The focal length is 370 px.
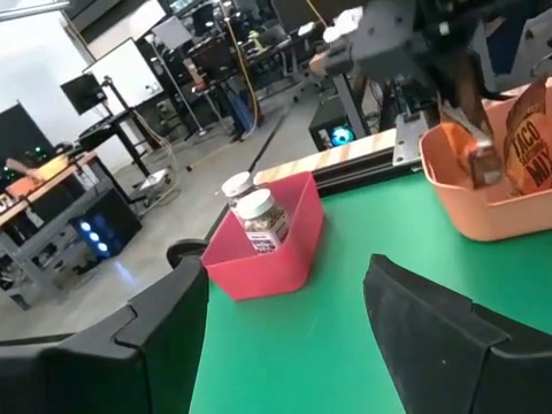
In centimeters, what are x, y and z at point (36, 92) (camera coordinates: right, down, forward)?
(-291.1, -138.9, 430.4)

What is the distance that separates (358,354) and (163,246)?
9.919ft

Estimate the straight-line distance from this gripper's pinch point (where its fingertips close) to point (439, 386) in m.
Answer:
0.049

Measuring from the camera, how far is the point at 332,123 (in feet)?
7.292

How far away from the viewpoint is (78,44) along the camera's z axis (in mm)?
4871

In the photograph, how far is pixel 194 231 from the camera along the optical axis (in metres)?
3.143

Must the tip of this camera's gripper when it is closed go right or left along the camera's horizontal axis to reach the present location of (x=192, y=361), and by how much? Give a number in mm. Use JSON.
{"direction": "left", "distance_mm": 22}

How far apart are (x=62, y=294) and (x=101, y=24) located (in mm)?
3700

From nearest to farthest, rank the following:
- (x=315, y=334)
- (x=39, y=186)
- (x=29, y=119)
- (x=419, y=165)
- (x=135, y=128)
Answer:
(x=315, y=334) → (x=419, y=165) → (x=39, y=186) → (x=29, y=119) → (x=135, y=128)

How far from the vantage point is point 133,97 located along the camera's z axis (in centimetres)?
461.9

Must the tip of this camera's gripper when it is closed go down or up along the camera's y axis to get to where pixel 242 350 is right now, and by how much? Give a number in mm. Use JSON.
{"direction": "down", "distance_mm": 138}

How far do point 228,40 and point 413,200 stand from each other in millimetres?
4417

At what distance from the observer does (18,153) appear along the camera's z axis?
3.889 meters

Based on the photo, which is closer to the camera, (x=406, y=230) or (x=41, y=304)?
(x=406, y=230)

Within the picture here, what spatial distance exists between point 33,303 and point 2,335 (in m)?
0.405

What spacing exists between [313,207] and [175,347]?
0.458 meters

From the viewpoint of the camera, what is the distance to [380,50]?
0.268 metres

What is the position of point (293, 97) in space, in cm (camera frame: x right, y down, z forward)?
(24.7, -160.3, 548.5)

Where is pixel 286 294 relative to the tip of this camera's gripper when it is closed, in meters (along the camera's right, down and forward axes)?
(0.010, 0.086, 0.341)

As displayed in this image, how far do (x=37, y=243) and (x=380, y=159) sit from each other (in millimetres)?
3509

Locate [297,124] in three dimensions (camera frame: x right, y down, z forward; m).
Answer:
(0.237, -0.956, 4.374)

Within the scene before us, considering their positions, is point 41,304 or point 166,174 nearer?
point 41,304

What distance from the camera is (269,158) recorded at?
12.508 ft

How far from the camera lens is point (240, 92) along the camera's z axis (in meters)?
4.981

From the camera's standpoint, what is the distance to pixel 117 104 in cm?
456.3

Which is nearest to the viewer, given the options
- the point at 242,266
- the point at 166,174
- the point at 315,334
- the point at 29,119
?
the point at 315,334

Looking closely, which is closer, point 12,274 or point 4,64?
point 12,274
